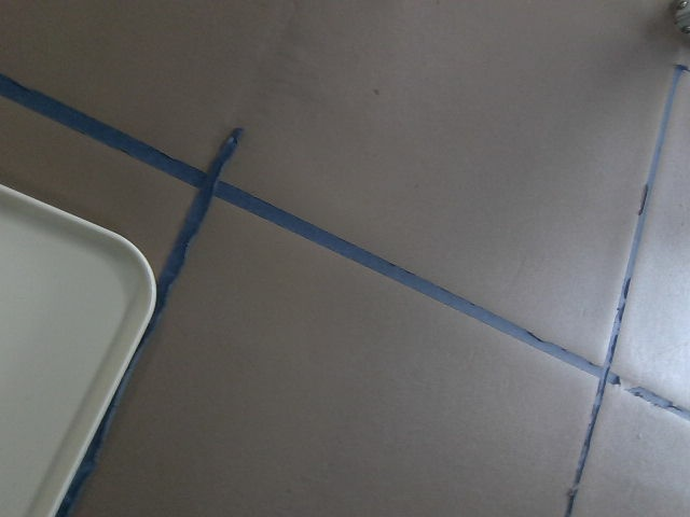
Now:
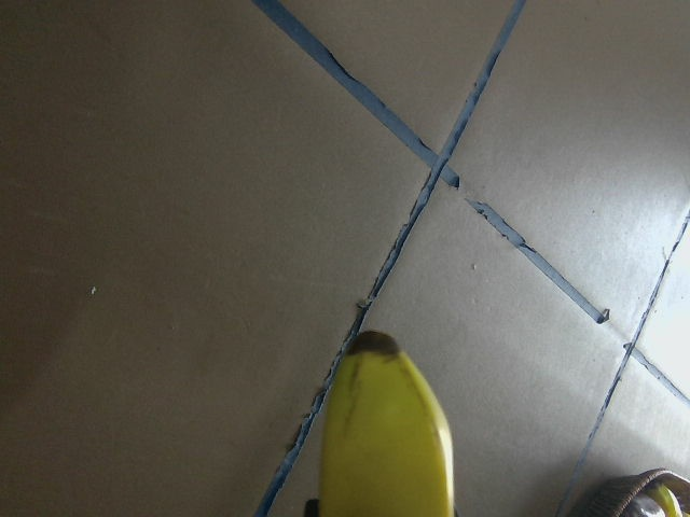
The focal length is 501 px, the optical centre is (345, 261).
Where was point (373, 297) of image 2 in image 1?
[578, 484]
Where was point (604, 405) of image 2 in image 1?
out of view
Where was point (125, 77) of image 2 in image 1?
[431, 398]
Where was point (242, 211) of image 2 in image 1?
[495, 455]
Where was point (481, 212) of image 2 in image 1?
[637, 394]
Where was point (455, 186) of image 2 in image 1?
[617, 383]
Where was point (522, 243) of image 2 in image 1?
[670, 405]
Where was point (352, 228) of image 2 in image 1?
[558, 440]
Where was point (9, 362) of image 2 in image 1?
out of view
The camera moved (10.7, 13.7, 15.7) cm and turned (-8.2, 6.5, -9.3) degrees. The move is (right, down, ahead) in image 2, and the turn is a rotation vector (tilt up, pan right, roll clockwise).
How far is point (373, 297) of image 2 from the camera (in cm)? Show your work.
Match in image 1: (578, 484)
Lens distortion: small
With the camera's turn undone = (578, 484) rotated by (8.2, -6.5, 9.3) degrees = (473, 423)
Parallax in y = 423 − 297 = 126 px
Pixels from centre = 423 − 261 = 162 px
Depth = (focal length × move down − pixels from centre × move ahead) / parallax = (501 × 13.7 − 162 × 15.7) / 126 = (6863.7 − 2543.4) / 126 = 4320.3 / 126 = 34.3 cm
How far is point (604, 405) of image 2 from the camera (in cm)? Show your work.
Match in image 1: out of view, so can't triangulate
Depth ≈ 57.7 cm
